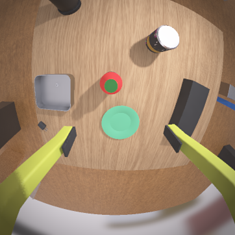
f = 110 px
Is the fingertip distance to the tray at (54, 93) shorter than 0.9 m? Yes.
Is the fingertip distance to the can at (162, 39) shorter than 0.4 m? Yes.
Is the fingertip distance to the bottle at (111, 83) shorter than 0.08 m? No.
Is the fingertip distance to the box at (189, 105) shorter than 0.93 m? Yes.
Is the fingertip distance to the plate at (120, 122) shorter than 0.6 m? Yes.
